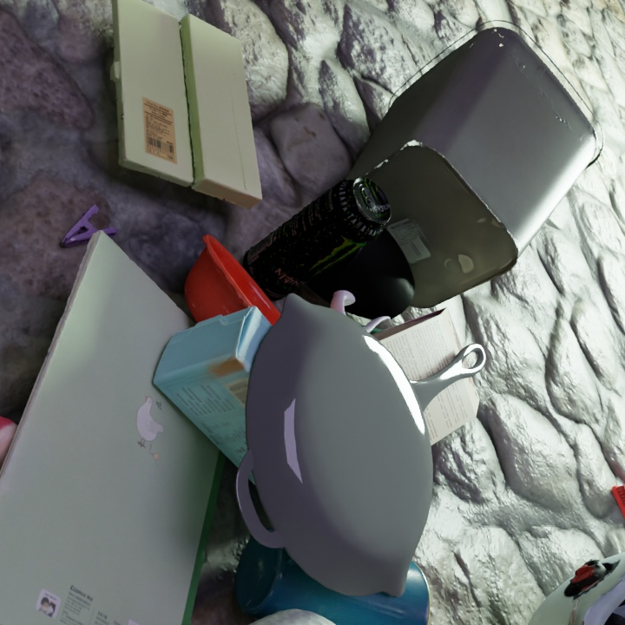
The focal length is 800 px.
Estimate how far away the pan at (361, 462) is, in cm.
58.3
